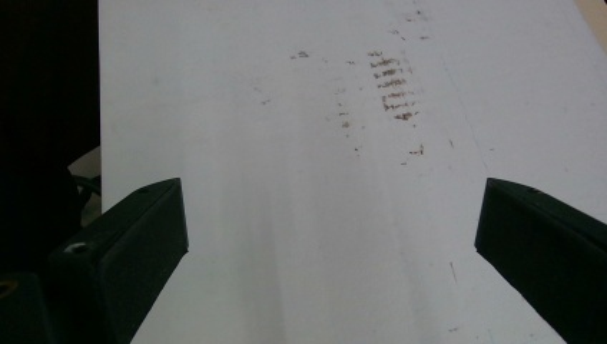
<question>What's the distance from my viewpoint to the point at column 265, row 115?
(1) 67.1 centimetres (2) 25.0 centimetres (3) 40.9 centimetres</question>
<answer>(2)</answer>
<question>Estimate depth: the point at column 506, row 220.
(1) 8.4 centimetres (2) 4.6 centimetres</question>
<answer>(1)</answer>
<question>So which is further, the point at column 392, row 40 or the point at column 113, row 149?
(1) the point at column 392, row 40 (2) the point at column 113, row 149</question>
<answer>(1)</answer>
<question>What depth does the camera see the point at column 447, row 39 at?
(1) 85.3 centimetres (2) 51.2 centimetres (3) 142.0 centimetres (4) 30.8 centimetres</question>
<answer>(4)</answer>
